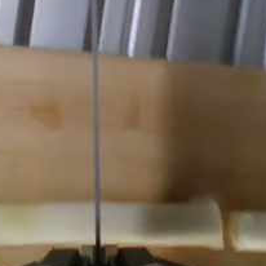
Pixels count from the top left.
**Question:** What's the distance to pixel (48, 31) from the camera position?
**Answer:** Close to 12.9 inches.

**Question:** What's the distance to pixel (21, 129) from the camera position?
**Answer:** Close to 12.4 inches.

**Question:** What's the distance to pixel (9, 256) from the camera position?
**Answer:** Close to 12.7 inches.

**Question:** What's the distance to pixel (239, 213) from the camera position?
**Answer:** Close to 12.7 inches.

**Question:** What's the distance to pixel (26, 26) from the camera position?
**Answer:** Close to 12.8 inches.

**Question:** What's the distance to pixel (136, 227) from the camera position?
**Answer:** Close to 12.5 inches.

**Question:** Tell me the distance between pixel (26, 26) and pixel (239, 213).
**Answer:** Approximately 6.2 inches.

